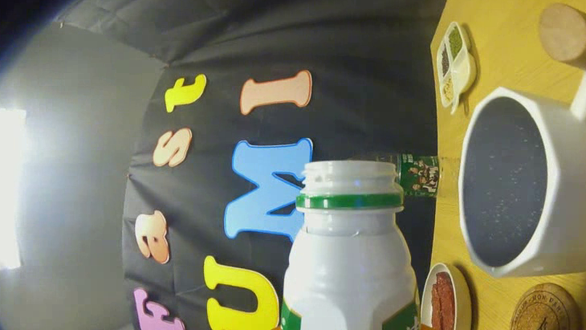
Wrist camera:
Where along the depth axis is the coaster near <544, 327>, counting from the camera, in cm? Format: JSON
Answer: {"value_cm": 6.9}
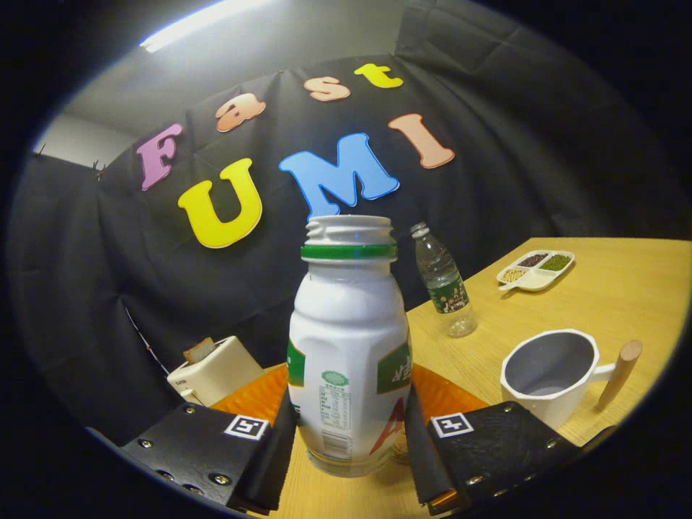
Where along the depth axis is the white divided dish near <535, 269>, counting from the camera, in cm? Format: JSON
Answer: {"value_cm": 36.7}
